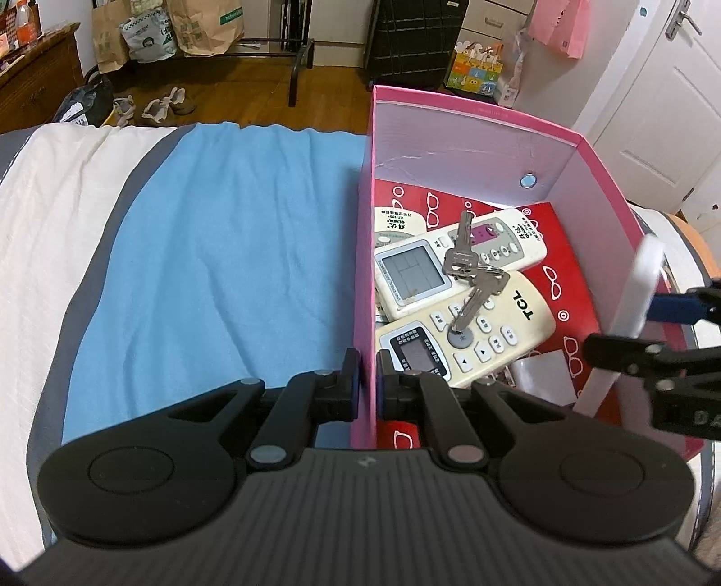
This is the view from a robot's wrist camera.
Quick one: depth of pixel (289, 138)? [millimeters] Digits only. 344
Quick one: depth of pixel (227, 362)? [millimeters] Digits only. 209
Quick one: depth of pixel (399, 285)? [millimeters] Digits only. 216
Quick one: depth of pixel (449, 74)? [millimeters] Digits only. 1329
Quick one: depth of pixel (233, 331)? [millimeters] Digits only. 220
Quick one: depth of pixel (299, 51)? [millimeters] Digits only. 1033
